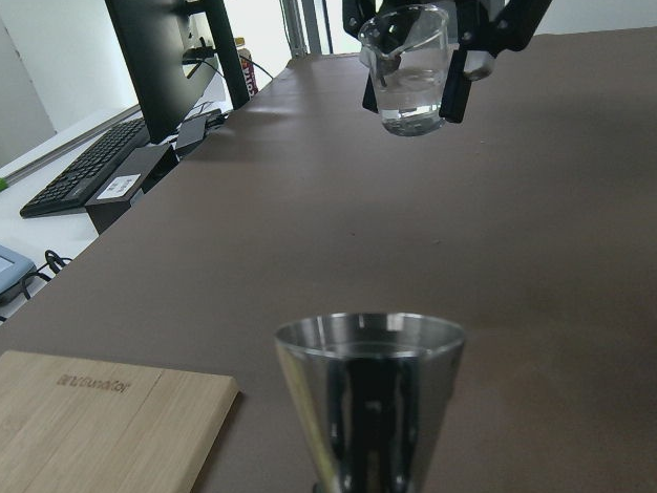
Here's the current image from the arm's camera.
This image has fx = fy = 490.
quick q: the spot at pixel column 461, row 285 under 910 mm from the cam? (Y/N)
Y

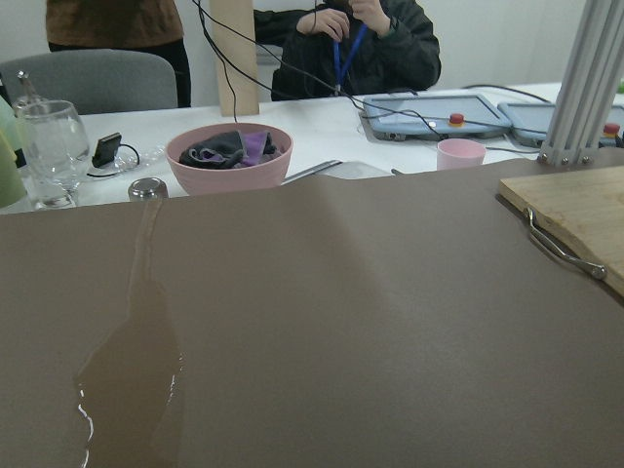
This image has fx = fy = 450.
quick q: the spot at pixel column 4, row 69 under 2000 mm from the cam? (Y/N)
Y

